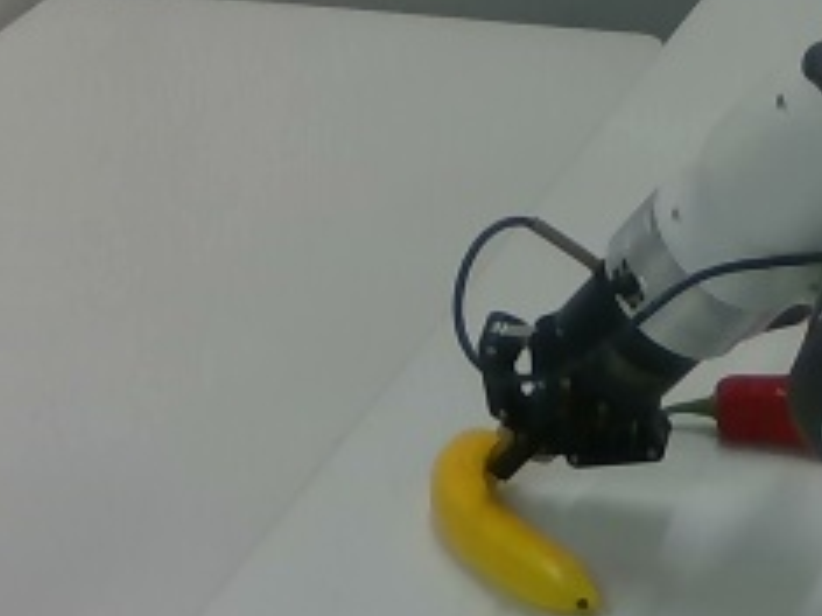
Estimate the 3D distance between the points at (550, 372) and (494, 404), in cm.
4.5
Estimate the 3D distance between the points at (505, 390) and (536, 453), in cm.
5.5
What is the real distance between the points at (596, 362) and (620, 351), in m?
0.017
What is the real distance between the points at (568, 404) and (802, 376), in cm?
21.5
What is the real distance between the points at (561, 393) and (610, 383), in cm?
4.8
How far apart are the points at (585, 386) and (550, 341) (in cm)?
3.6
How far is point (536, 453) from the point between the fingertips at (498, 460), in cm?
3.2
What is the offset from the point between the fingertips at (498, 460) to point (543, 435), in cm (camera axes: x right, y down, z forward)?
2.8, -1.3, -4.2
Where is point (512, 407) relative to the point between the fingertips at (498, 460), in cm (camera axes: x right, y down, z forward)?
1.1, -2.9, -4.5
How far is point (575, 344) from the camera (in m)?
1.136
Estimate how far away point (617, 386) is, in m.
1.138
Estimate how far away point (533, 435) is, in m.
1.229
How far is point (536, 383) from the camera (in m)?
1.186
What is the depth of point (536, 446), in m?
1.221
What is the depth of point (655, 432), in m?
1.204
